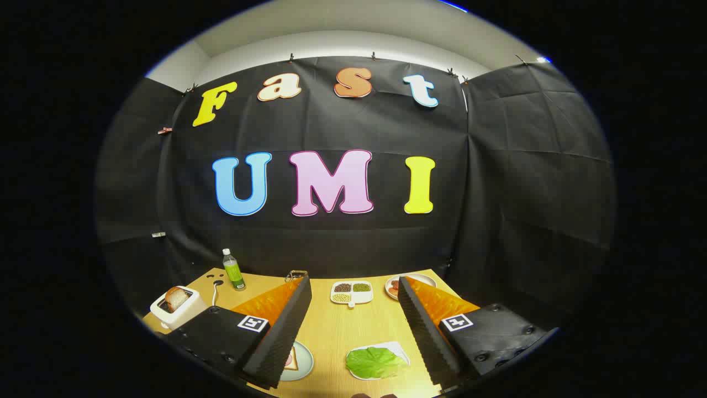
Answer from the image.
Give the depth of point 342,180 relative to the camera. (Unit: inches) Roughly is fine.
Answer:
30 inches
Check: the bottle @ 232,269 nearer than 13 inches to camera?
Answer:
nope
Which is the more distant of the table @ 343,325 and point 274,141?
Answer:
point 274,141
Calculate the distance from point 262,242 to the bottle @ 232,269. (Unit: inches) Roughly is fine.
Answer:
9 inches
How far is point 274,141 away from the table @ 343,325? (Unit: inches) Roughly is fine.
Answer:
34 inches
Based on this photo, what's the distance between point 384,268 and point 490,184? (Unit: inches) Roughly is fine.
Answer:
30 inches
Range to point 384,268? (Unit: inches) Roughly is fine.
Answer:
33 inches
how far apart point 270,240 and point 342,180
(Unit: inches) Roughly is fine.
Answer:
18 inches
